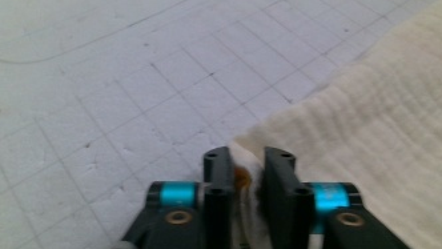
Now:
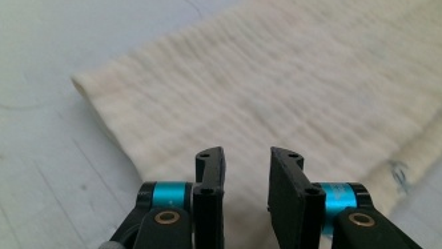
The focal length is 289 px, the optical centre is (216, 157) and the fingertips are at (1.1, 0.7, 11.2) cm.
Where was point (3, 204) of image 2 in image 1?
[0, 160]
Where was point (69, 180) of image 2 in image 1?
[72, 137]
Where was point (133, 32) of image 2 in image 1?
out of view
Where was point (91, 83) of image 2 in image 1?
[96, 39]
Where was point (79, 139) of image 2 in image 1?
[83, 96]
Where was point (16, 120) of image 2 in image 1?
[15, 75]
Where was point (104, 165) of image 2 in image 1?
[109, 124]
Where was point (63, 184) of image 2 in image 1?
[65, 141]
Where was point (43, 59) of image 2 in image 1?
[44, 13]
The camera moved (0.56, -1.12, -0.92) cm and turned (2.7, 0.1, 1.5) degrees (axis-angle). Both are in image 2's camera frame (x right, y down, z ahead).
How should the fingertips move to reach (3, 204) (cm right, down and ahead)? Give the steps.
Same point in image 1: (0, 160)
Lens distortion: small
With the camera's turn undone = (0, 160) rotated by (-2.7, -0.1, -1.5) degrees = (-1, 179)
Shift in y = 179 - 204 = -25 px
Pixels from centre = 179 - 157 = 22 px
Depth = (focal length * move down - pixels from centre * move ahead) / shift = (289 * (-1.12) - 22 * (-0.92)) / (-25) = (-323.68 - (-20.24)) / (-25) = -303.44 / (-25) = 12.1 cm
Right of the camera = (x - centre x) * depth / focal length = (3 - 216) * 12.1 / 289 = -8.9 cm
Down from the camera = (y - centre y) * depth / focal length = (204 - 157) * 12.1 / 289 = 2.0 cm
From the fingertips = (right, down, depth) - fingertips = (-8.9, 2.0, 12.1) - (1.1, 0.7, 11.2) = (-10.0, 1.3, 0.9) cm
Between the fingers? no
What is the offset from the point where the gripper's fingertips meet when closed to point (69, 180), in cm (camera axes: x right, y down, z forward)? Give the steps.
Same point in image 1: (72, 137)
Lens distortion: small
With the camera's turn undone = (72, 137) rotated by (-2.7, -0.1, -1.5) degrees = (71, 154)
Shift in y = 154 - 180 = -26 px
Pixels from centre = 154 - 157 = -3 px
Depth = (focal length * move down - pixels from centre * move ahead) / shift = (289 * (-1.12) - (-3) * (-0.92)) / (-26) = (-323.68 - 2.76) / (-26) = -326.44 / (-26) = 12.6 cm
Right of the camera = (x - centre x) * depth / focal length = (69 - 216) * 12.6 / 289 = -6.4 cm
Down from the camera = (y - centre y) * depth / focal length = (180 - 157) * 12.6 / 289 = 1.0 cm
From the fingertips = (right, down, depth) - fingertips = (-6.4, 1.0, 12.6) - (1.1, 0.7, 11.2) = (-7.5, 0.3, 1.4) cm
Between the fingers? no
